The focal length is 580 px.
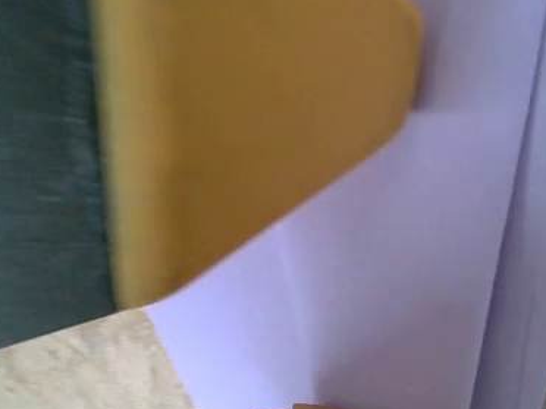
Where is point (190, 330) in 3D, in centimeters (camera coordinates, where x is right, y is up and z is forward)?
(-1.8, -2.7, 12.2)

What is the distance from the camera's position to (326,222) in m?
0.089

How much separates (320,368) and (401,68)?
55 millimetres

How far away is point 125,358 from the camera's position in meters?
0.145

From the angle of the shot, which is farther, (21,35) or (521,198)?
(521,198)

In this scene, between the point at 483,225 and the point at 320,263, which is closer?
the point at 483,225

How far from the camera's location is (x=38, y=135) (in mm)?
44

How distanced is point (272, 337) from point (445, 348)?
35mm

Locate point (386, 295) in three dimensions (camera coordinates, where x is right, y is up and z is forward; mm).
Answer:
(17, -14, 85)

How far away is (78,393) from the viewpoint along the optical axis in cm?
17.2

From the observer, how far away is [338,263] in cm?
9.0

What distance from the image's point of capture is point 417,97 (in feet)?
0.242

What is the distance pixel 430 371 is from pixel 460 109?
0.038 meters

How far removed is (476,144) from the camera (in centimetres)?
7.0

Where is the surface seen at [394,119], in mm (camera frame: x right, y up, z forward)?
(14, 10, 67)

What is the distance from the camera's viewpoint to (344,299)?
91 millimetres

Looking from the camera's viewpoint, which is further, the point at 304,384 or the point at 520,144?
the point at 304,384

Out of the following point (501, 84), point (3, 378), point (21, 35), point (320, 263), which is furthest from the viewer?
point (3, 378)

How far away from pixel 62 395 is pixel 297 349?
0.368 feet

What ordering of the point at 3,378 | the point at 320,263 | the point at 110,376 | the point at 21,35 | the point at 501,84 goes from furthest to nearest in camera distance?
the point at 3,378 → the point at 110,376 → the point at 320,263 → the point at 501,84 → the point at 21,35

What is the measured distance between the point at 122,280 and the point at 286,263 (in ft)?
0.163

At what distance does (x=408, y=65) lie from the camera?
2.57 inches
